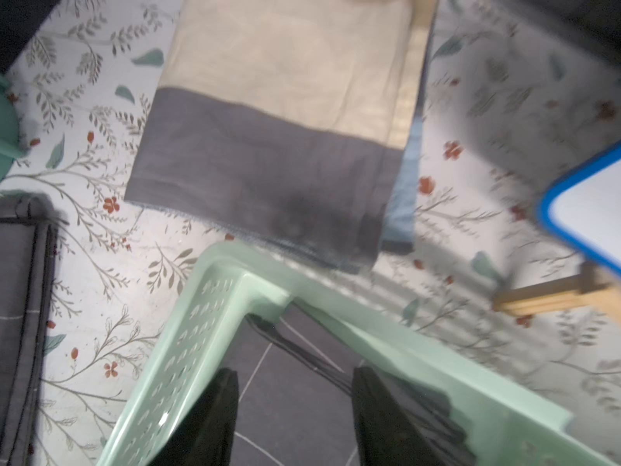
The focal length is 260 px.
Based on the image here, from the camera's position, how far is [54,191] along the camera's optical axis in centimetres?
21.5

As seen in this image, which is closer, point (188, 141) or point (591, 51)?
point (188, 141)

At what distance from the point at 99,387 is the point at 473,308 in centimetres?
31.2

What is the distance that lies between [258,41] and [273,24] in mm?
20

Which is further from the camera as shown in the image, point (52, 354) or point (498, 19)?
point (498, 19)

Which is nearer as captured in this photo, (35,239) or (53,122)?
(35,239)

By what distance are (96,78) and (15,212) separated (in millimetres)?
132

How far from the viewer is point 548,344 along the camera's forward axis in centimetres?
22.8

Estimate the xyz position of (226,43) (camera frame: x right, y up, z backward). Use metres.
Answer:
(-0.074, 0.155, -0.222)

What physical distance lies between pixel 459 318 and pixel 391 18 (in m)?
0.242

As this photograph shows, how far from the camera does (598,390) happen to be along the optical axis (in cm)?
22.5

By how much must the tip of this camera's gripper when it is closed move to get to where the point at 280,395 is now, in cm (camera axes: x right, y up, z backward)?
(-1.5, -6.2, -9.6)

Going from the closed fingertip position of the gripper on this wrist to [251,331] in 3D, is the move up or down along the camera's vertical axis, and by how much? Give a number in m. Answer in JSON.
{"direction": "down", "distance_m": 0.020}

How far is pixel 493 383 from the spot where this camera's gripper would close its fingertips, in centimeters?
11.2

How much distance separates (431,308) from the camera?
225 mm

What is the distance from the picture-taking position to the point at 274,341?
0.635 ft

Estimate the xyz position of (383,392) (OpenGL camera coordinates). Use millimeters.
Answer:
(22, -45, -80)

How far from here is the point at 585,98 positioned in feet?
0.852

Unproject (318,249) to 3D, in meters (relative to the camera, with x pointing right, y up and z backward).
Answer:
(0.005, -0.012, -0.205)

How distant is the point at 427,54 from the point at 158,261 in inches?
11.85

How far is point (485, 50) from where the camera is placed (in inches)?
10.27

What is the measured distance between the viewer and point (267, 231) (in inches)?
8.18

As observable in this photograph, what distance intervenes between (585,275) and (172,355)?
0.768 feet

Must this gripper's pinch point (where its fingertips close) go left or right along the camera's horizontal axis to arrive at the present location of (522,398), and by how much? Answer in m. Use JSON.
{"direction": "right", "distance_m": 0.114}

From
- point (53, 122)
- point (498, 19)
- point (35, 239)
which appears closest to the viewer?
point (35, 239)

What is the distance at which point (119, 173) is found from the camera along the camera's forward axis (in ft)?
0.729

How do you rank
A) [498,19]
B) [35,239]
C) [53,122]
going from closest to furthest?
[35,239] < [53,122] < [498,19]
